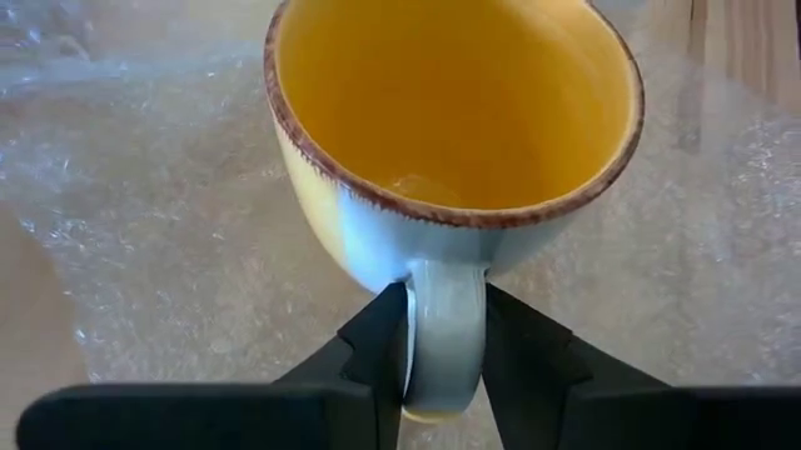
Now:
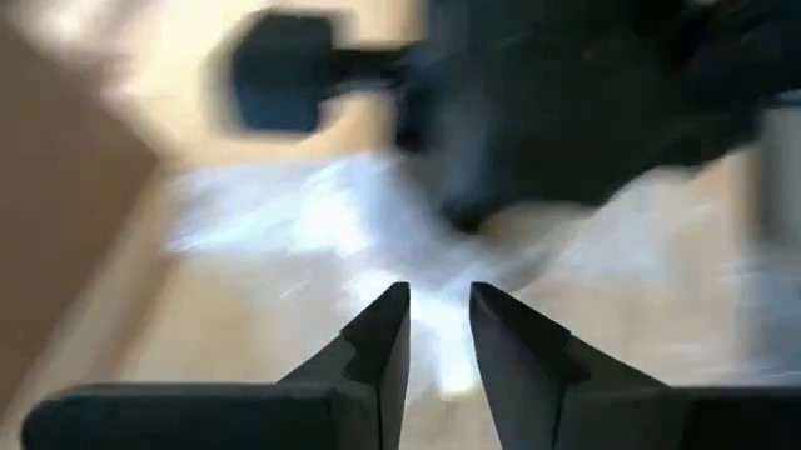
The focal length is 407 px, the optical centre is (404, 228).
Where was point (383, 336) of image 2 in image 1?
on the gripper
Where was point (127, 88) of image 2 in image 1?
out of view
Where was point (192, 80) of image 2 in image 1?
out of view
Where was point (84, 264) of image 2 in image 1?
out of view
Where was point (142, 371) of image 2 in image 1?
out of view
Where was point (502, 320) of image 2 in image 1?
on the gripper
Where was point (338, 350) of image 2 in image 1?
on the gripper
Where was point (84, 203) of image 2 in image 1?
out of view
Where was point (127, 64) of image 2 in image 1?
out of view
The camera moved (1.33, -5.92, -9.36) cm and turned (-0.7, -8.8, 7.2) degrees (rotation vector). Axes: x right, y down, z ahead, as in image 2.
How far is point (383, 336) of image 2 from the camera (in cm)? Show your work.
Same point in image 1: it moves with the camera, so can't triangulate
Depth ~ 7.2 cm
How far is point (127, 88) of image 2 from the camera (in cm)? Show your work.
Same point in image 1: out of view, so can't triangulate
Depth ~ 38.9 cm
